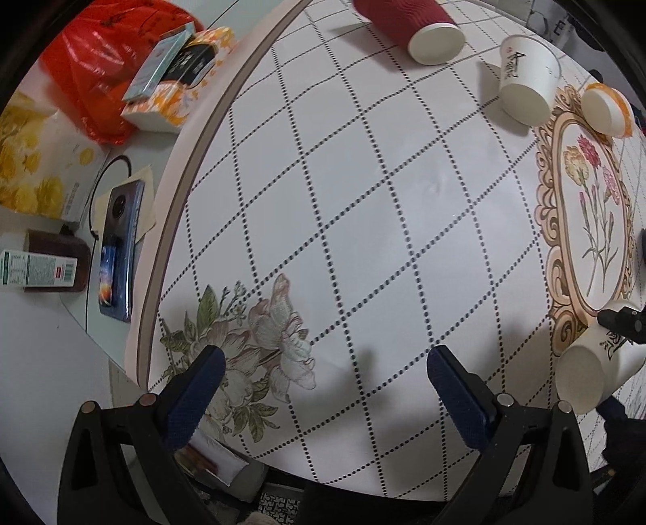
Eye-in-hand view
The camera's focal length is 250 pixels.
Prompt: distance from camera to point [530, 351]?
A: 0.229m B: 0.144m
Response: B

Prompt: Determine the distance from point [405, 161] to point [392, 397].
A: 0.089m B: 0.177m C: 0.352m
Response: B

Prompt: Let me know the depth of point [521, 341].
A: 0.354m B: 0.228m C: 0.551m D: 0.147m
Response: D

Prompt: What distance separates point [392, 397] from the camera?
A: 0.162m B: 0.692m C: 0.335m
Response: A

Prompt: How far do you reckon point [476, 356] is from point [334, 150]?
A: 0.107m B: 0.192m
Response: B

Prompt: Estimate the camera's range to point [334, 150].
A: 0.764m B: 0.085m C: 0.367m D: 0.176m
Response: D

Prompt: Tell me the distance from the viewpoint to point [405, 161].
A: 0.071m B: 0.167m C: 0.257m D: 0.109m
Response: B

